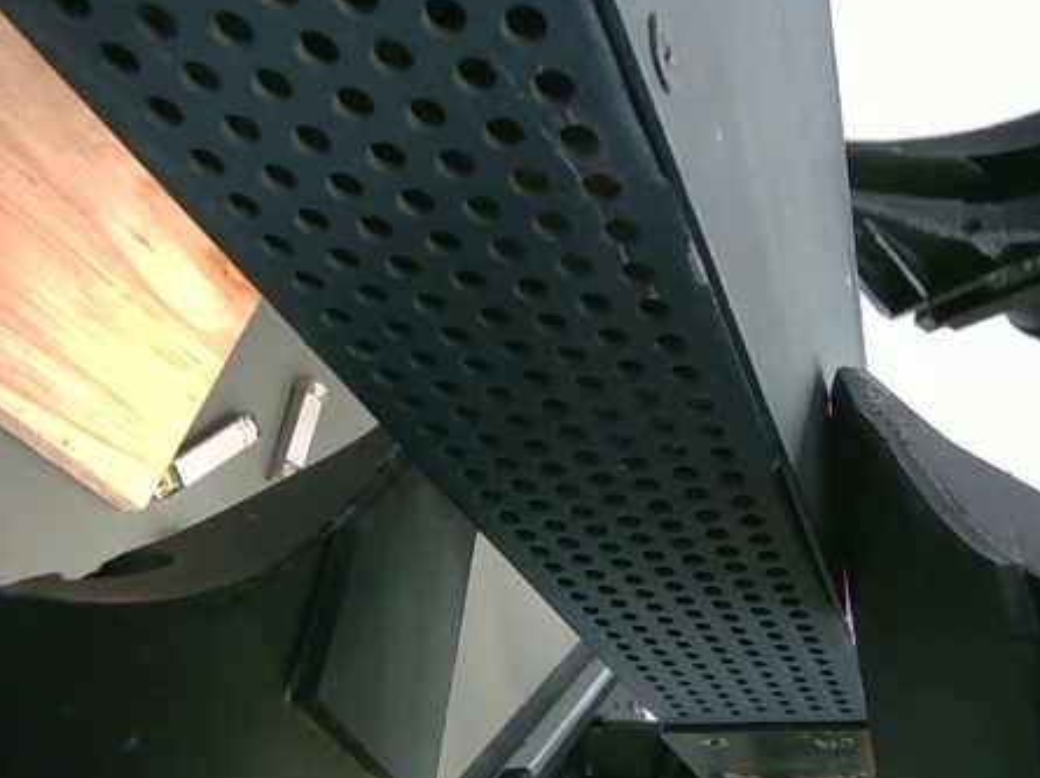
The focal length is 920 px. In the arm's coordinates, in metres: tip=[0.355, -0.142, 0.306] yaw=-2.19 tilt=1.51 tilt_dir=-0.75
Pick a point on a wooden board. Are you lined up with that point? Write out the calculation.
Wooden board: pixel (57, 293)
Where the gripper would land if lowered straight down: (653, 389)
Offset right in the picture ≈ 0.055 m, after correcting for the viewing angle (in raw pixels, the point is left of the landing spot)
Offset up in the picture ≈ 0.113 m
Picture right, in the arm's axes = (cos(yaw), sin(yaw)) = (cos(-2.19), sin(-2.19)) = (-0.580, -0.814)
Picture up, in the arm's axes = (-sin(yaw), cos(yaw)) = (0.814, -0.580)
Move = offset right × picture right + offset up × picture up = 0.055 × (-0.580, -0.814) + 0.113 × (0.814, -0.580) = (0.060, -0.110) m
Target = tip + move = (0.355, -0.142) + (0.060, -0.110) = (0.415, -0.252) m
Distance to move = √(0.060² + (-0.110)²) = 0.125 m
Lined up (within 0.02 m)? 0.125 ≥ 0.02, so no
